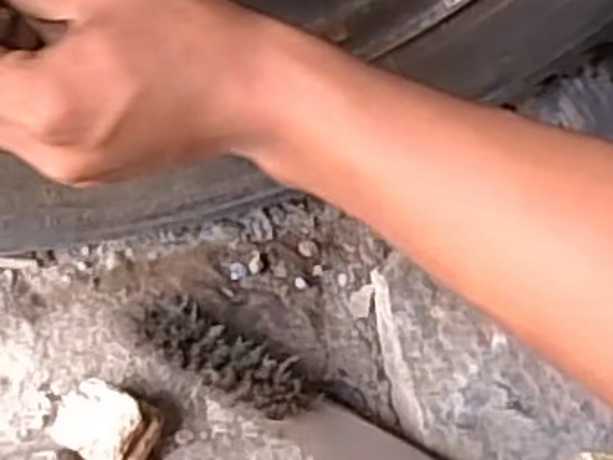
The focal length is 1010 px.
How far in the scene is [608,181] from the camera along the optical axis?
307 millimetres

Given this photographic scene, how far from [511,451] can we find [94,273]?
0.856 ft

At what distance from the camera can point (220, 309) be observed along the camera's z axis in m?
0.584

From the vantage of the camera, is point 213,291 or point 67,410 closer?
point 67,410

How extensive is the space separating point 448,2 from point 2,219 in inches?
9.86

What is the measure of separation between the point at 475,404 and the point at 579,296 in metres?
0.271

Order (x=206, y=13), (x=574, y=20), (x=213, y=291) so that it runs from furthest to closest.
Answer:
(x=213, y=291) → (x=574, y=20) → (x=206, y=13)

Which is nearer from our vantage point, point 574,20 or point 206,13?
point 206,13

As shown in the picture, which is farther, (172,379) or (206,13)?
(172,379)

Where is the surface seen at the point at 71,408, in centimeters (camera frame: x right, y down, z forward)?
(-12.3, 9.3, 52.3)

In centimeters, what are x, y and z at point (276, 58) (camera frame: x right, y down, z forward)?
(-1.0, -5.9, 34.8)

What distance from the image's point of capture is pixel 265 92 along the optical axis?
0.352 m

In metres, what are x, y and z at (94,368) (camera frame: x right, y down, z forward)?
(-0.121, 0.079, 0.574)

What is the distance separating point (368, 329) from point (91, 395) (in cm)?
17.5

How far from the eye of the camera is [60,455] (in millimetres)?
530

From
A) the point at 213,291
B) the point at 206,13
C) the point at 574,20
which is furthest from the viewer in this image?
the point at 213,291

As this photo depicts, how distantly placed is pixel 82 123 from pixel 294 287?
0.922ft

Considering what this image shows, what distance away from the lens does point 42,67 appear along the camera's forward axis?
1.137ft

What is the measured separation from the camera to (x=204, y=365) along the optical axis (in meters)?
0.527

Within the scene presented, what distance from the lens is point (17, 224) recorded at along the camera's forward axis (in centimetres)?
52.9

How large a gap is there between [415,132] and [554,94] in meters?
0.288

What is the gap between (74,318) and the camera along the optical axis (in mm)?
590

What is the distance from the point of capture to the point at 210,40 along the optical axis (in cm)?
35.1
